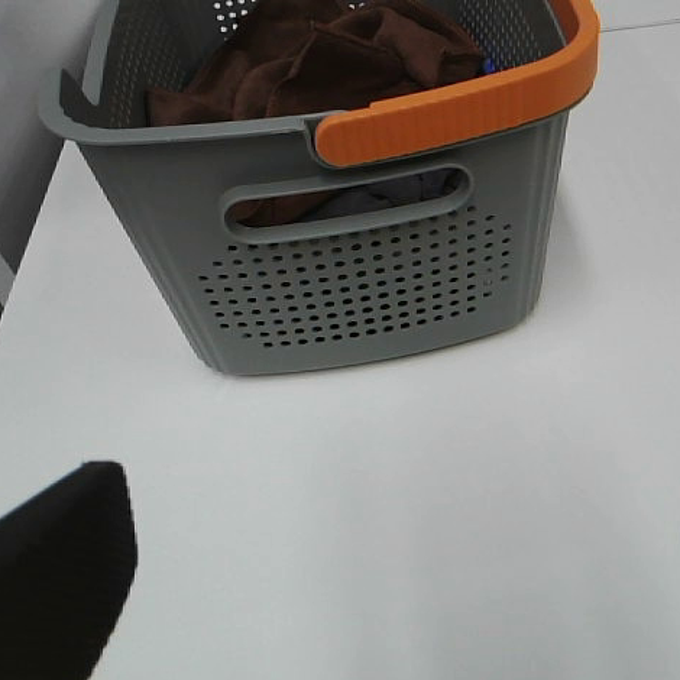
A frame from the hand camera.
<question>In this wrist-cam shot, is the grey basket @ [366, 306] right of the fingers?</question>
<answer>No.</answer>
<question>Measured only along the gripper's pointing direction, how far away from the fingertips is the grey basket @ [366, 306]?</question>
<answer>27.8 centimeters.</answer>
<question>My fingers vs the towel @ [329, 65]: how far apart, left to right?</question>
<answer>4.6 centimeters to the left.</answer>
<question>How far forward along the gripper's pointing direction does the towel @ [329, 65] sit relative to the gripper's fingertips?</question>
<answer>40.5 centimeters.</answer>
